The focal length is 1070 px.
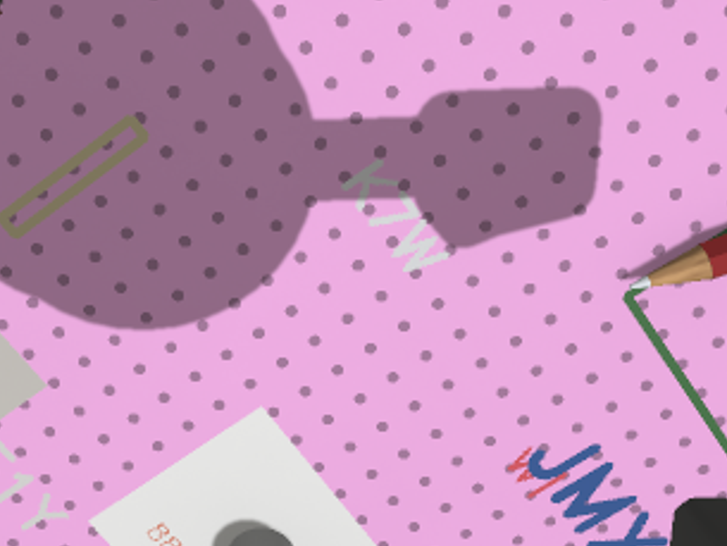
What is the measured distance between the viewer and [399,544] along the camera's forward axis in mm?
238

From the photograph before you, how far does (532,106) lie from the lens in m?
0.208

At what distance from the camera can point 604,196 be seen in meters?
0.216

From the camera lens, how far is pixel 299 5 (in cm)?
19.7

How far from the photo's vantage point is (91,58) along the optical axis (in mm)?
196

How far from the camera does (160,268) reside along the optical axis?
21.1 centimetres

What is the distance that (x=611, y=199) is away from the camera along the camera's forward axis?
0.216m

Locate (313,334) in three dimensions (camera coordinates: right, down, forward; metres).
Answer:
(-0.010, 0.013, 0.219)

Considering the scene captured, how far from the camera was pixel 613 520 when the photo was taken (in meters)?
0.242

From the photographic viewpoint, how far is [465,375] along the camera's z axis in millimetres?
226
